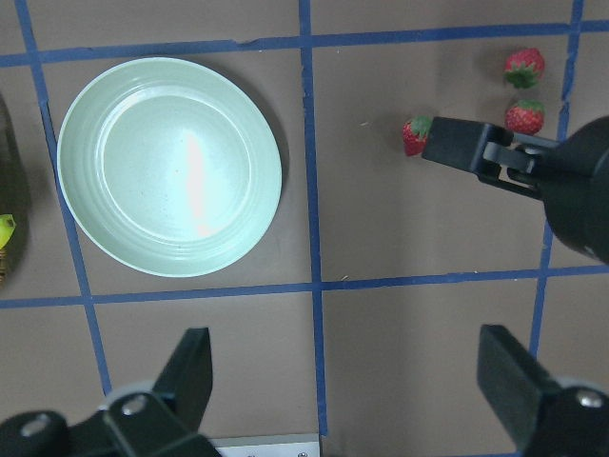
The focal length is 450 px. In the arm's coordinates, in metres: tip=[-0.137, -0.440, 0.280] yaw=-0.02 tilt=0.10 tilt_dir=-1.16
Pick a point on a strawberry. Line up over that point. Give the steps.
Strawberry: at (525, 66)
Going straight down, the gripper lands at: (317, 181)
Offset right in the image ≈ 0.176 m
Offset up in the image ≈ 0.099 m
Image right, in the arm's axes = (cos(yaw), sin(yaw)) = (cos(-0.02), sin(-0.02)) = (1.000, -0.020)
Image up, in the arm's axes = (-sin(yaw), cos(yaw)) = (0.020, 1.000)
Move = offset right × image right + offset up × image up = 0.176 × (1.000, -0.020) + 0.099 × (0.020, 1.000) = (0.178, 0.095) m
New position = tip + move = (-0.137, -0.440) + (0.178, 0.095) = (0.041, -0.345) m
Length of the move = √(0.178² + 0.095²) = 0.202 m
Already lined up (within 0.02 m)? 0.202 ≥ 0.02, so no
